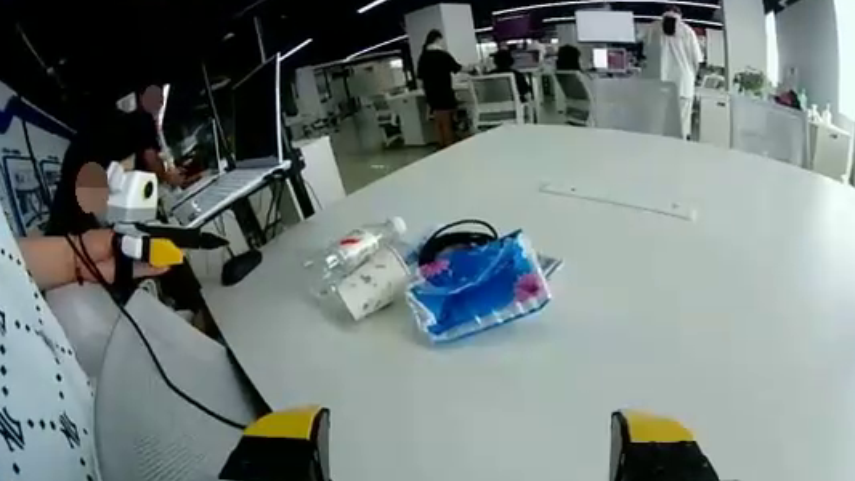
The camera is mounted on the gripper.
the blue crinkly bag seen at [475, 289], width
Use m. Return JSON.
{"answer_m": 0.140}

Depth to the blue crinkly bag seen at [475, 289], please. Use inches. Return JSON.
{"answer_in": 13.6}

